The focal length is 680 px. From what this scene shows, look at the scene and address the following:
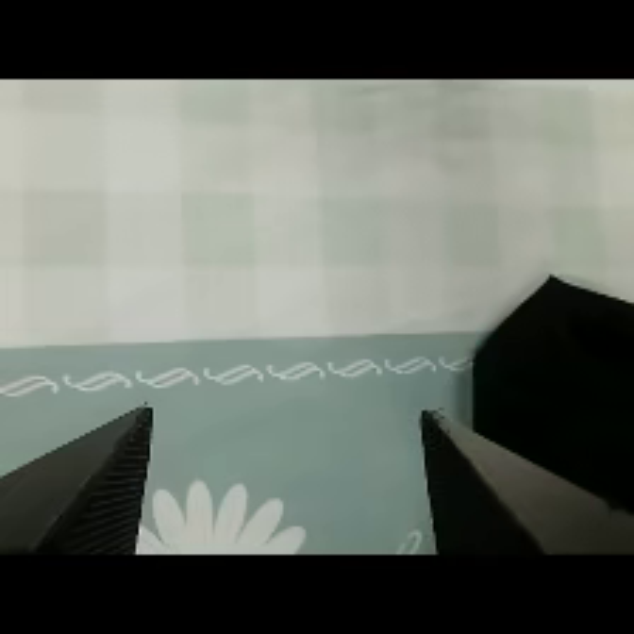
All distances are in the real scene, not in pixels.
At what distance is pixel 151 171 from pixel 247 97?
0.232 feet

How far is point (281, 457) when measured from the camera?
14.37 inches

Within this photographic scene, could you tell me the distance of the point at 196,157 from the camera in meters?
0.368

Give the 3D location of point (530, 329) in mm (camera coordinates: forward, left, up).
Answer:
(417, -144, -1)

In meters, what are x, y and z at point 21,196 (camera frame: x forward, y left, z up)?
(0.339, 0.137, 0.066)

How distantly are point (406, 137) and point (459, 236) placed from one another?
0.068 metres

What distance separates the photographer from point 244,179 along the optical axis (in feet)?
1.232

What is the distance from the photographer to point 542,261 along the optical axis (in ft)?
1.410

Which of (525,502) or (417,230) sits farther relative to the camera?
(417,230)

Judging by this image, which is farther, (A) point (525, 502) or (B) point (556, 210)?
(B) point (556, 210)

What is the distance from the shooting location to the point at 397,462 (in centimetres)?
38.5

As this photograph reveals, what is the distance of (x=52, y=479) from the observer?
88 mm

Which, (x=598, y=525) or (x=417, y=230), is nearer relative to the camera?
(x=598, y=525)

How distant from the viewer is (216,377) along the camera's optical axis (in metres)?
0.359

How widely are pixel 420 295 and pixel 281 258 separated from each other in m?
0.087

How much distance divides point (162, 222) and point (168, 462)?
125 millimetres

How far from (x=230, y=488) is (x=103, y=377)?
8.7cm

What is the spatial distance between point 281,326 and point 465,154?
163 millimetres

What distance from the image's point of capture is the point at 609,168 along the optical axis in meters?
0.455

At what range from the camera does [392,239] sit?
400mm

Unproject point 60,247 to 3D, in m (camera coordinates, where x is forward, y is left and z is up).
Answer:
(0.342, 0.118, 0.040)
